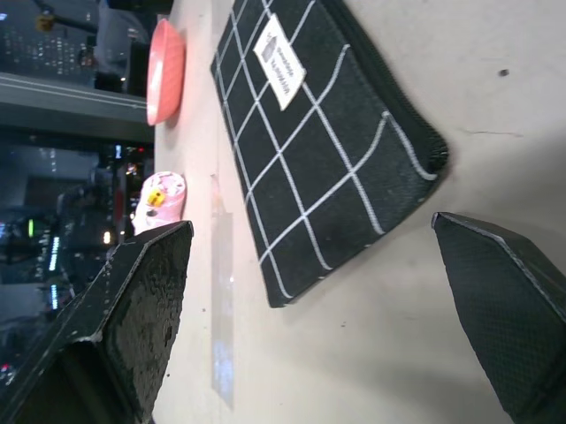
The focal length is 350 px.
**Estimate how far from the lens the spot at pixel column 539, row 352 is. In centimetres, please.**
~6.1 cm

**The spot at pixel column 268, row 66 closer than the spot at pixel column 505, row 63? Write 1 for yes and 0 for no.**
0

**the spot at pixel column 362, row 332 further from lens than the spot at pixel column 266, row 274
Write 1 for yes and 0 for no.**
0

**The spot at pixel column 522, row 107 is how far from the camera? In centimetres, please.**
~9.2 cm

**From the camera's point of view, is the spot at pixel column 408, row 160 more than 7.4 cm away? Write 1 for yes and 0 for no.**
1

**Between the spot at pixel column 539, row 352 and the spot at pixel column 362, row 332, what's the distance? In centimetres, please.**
~8.6 cm

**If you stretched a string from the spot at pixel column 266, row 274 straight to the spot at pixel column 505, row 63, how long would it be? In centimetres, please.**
~14.3 cm

